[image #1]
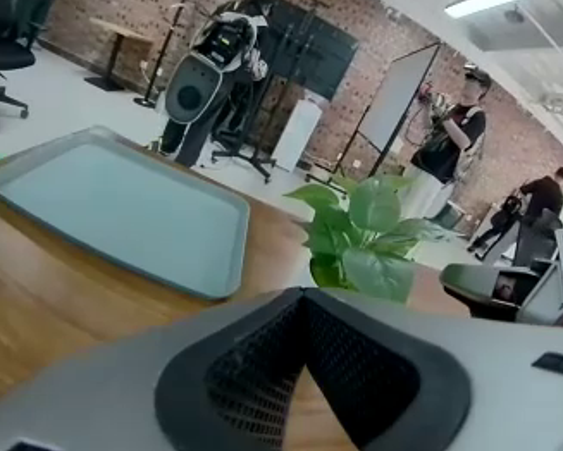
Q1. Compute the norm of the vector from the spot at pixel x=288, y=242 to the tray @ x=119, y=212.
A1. 28.3 centimetres

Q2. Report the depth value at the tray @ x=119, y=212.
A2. 33.7 centimetres

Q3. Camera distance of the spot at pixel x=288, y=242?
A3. 48.9 centimetres

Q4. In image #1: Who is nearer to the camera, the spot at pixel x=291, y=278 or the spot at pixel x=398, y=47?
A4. the spot at pixel x=291, y=278

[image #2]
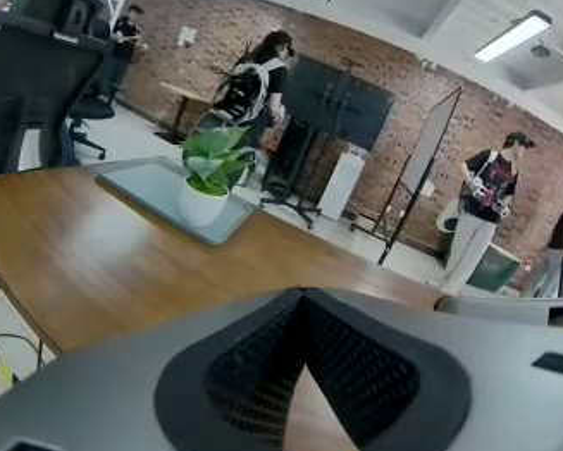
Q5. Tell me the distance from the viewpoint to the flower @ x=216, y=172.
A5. 50.3 centimetres

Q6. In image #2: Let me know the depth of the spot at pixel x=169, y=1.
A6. 311.6 centimetres

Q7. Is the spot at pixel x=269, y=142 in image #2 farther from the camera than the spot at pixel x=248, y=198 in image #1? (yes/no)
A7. yes

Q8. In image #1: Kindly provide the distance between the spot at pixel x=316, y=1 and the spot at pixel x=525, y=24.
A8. 254.5 centimetres

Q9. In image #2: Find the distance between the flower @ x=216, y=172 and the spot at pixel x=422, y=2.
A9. 342.4 centimetres

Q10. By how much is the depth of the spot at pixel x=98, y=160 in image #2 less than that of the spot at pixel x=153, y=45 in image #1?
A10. 56.3 centimetres

